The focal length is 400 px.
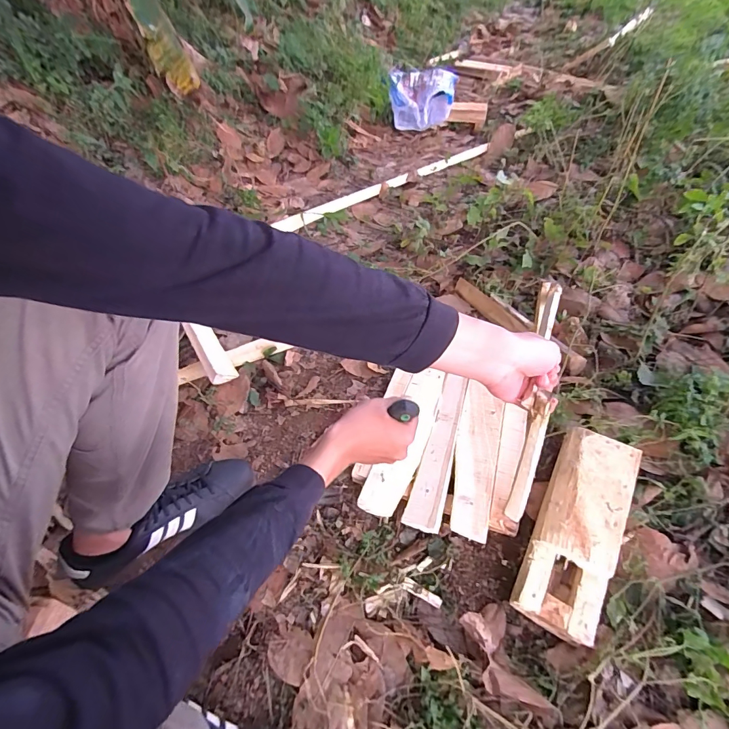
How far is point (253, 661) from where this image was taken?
1.698 feet

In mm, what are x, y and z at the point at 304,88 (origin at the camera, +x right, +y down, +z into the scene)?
(-231, -1062, 1533)

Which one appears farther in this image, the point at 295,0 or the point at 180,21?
the point at 295,0

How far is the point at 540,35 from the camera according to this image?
7.098 ft

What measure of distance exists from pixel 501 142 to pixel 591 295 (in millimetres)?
863

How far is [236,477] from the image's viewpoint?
2.147 feet

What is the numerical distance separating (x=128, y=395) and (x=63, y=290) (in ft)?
0.626

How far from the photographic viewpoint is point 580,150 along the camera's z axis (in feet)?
4.376

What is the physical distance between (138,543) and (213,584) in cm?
31.0

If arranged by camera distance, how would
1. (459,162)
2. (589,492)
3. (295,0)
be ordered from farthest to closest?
1. (295,0)
2. (459,162)
3. (589,492)

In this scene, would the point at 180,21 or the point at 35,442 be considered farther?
the point at 180,21

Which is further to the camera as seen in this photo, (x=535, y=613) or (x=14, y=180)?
(x=535, y=613)

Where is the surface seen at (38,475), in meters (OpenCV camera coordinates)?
(-0.293, 0.100, 0.358)

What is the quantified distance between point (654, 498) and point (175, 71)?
170.9 cm

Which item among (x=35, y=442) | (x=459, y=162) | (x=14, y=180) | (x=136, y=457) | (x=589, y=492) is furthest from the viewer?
(x=459, y=162)

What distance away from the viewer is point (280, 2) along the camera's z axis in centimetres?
207.5

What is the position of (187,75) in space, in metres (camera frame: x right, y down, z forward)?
(-0.584, -0.951, 1.314)

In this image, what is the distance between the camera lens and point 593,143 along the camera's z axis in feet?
4.285

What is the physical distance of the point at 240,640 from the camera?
1.742 ft

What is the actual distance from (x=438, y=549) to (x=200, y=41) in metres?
2.008

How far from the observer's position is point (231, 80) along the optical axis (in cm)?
157.3

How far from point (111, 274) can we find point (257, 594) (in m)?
0.504

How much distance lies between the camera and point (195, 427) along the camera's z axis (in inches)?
29.83
